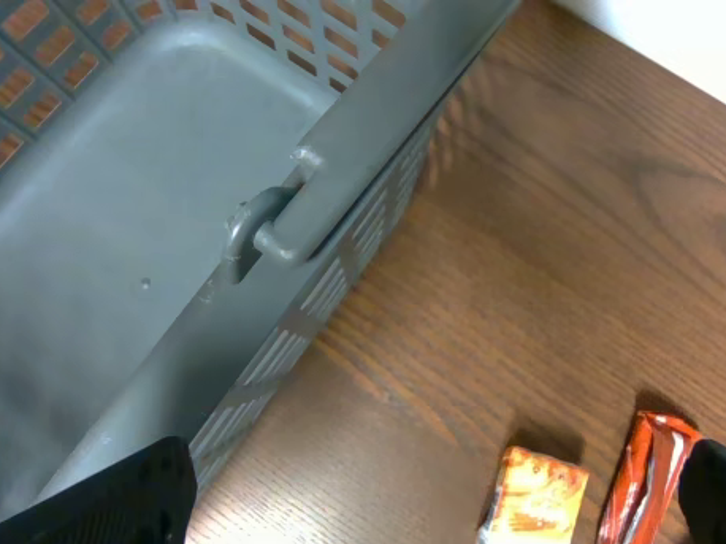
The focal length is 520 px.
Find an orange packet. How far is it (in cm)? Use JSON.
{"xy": [527, 532], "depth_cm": 32.1}
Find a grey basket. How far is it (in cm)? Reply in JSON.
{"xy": [167, 191], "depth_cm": 33.4}
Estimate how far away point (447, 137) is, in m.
0.405
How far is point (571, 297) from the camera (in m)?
0.385
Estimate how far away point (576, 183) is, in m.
0.403
